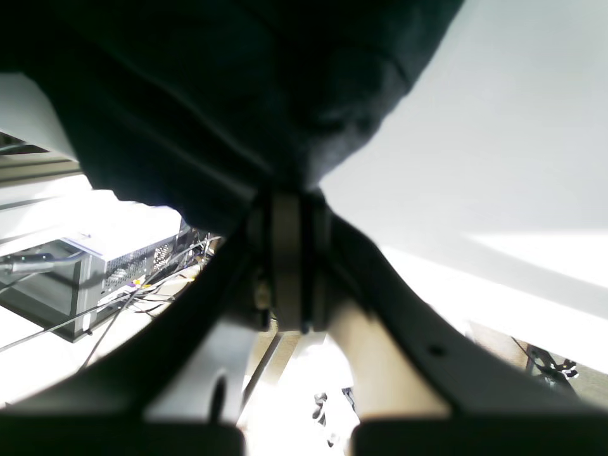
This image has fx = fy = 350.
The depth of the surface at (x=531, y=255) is 0.199 m.
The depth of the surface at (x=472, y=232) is 0.202 m.
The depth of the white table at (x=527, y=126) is 0.178 m.
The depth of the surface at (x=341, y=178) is 0.209 m.
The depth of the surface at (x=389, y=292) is 0.073 m.
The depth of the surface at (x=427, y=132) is 0.192 m.
